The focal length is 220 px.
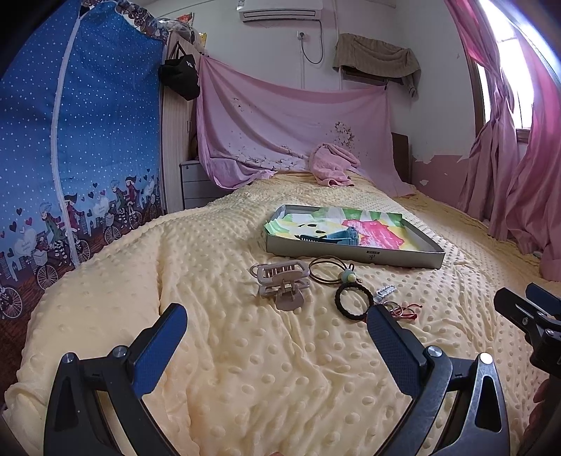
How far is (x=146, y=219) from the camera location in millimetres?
975

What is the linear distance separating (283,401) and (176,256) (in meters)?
0.262

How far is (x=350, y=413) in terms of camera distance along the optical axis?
122 mm

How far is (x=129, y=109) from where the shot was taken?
694 millimetres

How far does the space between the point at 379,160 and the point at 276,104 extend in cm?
99.8

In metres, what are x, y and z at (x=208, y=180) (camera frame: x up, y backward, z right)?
(0.455, -1.437, -0.486)

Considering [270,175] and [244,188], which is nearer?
[244,188]

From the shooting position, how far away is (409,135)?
5.135ft

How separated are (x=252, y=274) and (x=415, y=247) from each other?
1.233ft

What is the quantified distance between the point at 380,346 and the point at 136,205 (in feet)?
3.633

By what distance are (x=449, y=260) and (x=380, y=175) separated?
4.590ft

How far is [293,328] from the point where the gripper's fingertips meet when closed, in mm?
103

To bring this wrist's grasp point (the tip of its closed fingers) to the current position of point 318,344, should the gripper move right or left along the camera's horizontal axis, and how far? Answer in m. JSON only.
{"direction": "right", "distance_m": 0.042}

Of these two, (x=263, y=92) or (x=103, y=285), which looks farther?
(x=263, y=92)

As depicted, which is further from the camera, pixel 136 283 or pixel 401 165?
pixel 401 165

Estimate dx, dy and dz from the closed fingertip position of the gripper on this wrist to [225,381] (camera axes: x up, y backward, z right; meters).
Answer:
(-0.081, -0.022, -0.044)

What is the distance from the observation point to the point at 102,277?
150 mm

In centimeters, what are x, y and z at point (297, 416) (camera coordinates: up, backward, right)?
(-13.0, -12.5, 1.5)

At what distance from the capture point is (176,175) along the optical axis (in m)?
1.382

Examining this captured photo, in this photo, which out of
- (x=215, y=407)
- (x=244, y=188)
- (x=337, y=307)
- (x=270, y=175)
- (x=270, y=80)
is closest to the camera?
(x=215, y=407)

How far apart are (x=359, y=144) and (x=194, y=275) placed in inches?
71.00

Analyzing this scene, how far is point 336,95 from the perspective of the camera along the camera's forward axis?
152.1cm

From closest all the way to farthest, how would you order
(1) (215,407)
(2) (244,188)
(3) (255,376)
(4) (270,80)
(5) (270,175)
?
(1) (215,407), (3) (255,376), (2) (244,188), (5) (270,175), (4) (270,80)

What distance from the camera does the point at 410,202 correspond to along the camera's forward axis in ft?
3.999

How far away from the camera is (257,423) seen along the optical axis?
12.0 centimetres

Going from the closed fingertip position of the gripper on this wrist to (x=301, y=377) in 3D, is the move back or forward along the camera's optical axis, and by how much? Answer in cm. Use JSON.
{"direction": "forward", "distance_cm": 3.4}

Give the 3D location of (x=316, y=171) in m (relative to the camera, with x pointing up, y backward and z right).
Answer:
(0.466, -1.297, 0.250)
